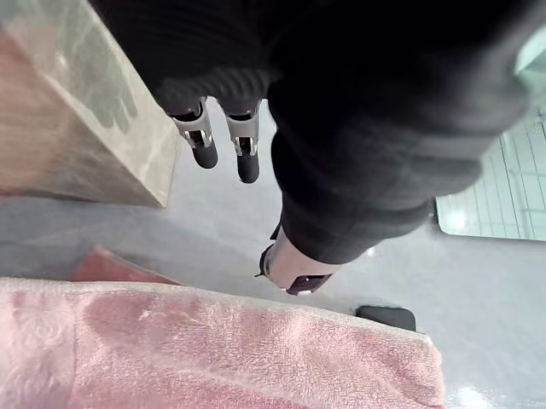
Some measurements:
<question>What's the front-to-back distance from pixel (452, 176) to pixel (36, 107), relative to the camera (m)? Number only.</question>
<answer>0.046</answer>
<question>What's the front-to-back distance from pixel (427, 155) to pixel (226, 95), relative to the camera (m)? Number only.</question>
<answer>0.035</answer>
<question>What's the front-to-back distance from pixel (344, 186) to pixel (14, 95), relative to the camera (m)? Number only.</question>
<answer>0.035</answer>
